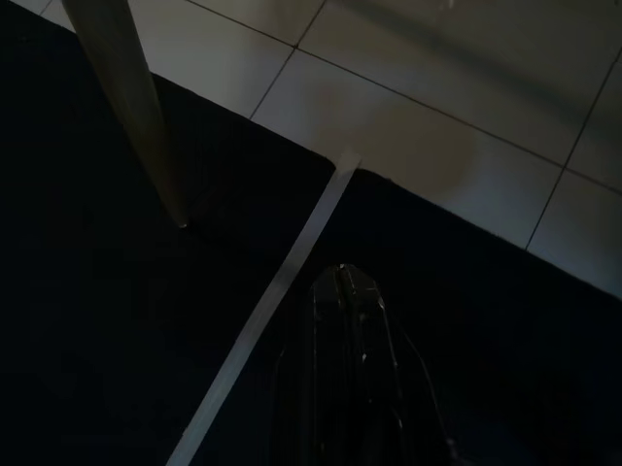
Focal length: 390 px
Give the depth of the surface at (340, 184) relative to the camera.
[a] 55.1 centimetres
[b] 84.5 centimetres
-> [a] 55.1 centimetres
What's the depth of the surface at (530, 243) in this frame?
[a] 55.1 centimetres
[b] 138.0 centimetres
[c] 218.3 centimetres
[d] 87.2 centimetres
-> [a] 55.1 centimetres
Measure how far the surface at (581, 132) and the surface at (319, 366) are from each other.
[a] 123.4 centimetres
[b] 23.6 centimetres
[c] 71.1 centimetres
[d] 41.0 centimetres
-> [c] 71.1 centimetres
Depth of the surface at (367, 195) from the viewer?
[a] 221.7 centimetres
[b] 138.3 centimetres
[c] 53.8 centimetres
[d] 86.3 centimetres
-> [c] 53.8 centimetres
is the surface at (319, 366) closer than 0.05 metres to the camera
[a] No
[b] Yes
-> [a] No
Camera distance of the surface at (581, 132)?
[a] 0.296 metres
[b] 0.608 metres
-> [b] 0.608 metres
